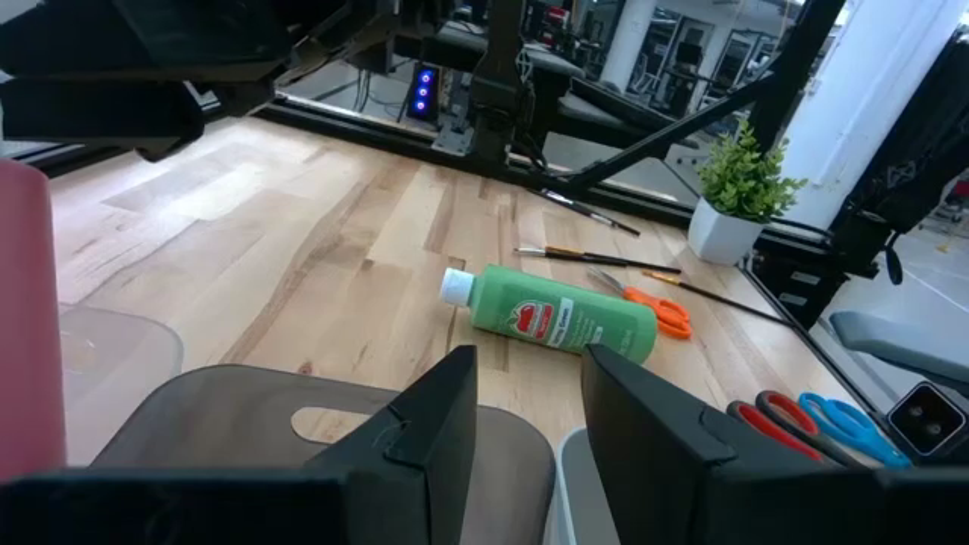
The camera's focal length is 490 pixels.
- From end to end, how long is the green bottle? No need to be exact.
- 16 centimeters
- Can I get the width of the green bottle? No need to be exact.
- 5 centimeters
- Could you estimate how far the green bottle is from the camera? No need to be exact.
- 35 centimeters
